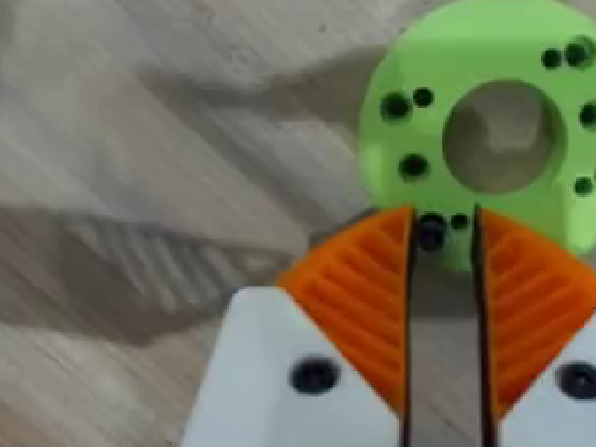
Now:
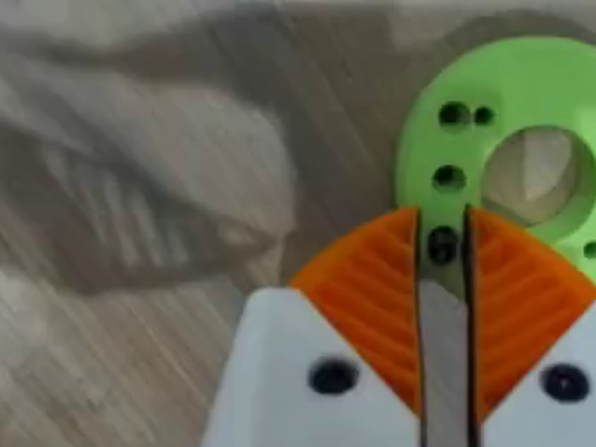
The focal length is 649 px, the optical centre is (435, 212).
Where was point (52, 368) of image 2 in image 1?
[129, 417]
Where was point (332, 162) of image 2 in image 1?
[322, 171]
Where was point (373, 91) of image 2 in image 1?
[341, 95]
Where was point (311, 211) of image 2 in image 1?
[316, 223]
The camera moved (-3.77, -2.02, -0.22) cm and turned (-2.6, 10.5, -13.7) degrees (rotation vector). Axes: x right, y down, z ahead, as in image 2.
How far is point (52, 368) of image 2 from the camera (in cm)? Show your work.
In image 1: (129, 417)
Lens distortion: small
With the camera's turn undone = (129, 417) rotated by (2.6, -10.5, 13.7) degrees = (-69, 306)
Disparity in x = -69 - 52 = -121 px
Pixels from centre = -69 - 435 = -504 px
Depth = (focal length * move right - pixels from centre * move ahead) / disparity = (649 * (-3.77) - (-504) * (-0.22)) / (-121) = (-2446.73 - 110.88) / (-121) = -2557.61 / (-121) = 21.1 cm
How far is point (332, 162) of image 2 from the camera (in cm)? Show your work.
In image 1: (322, 171)
Lens distortion: small
With the camera's turn undone = (322, 171) rotated by (2.6, -10.5, 13.7) degrees = (212, 97)
Disparity in x = 212 - 332 = -120 px
Pixels from centre = 212 - 435 = -223 px
Depth = (focal length * move right - pixels from centre * move ahead) / disparity = (649 * (-3.77) - (-223) * (-0.22)) / (-120) = (-2446.73 - 49.06) / (-120) = -2495.79 / (-120) = 20.8 cm
